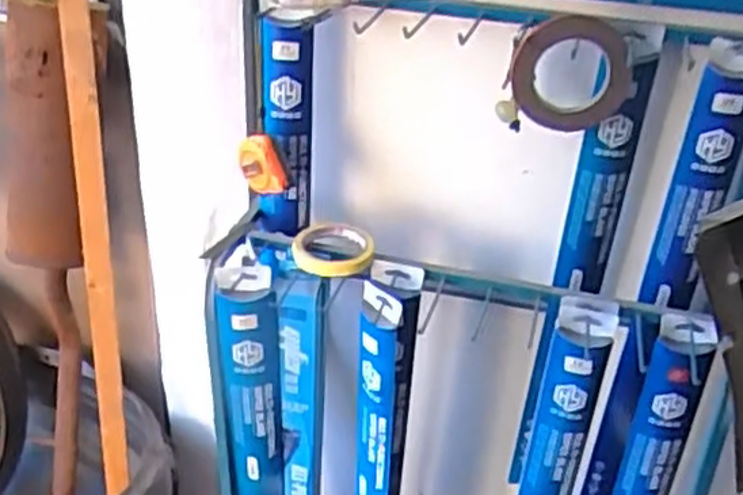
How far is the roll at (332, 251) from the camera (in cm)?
108.4
